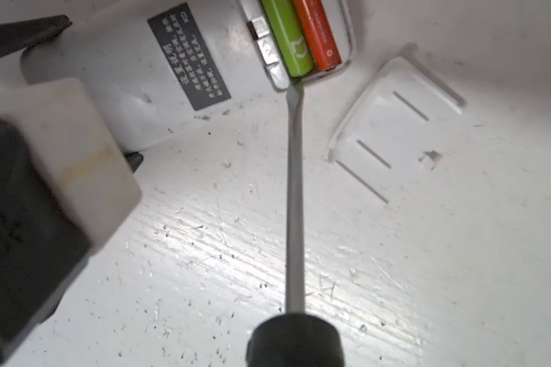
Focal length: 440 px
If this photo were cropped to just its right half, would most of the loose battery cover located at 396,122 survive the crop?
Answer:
Yes
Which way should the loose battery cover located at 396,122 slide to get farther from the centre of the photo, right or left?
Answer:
Right
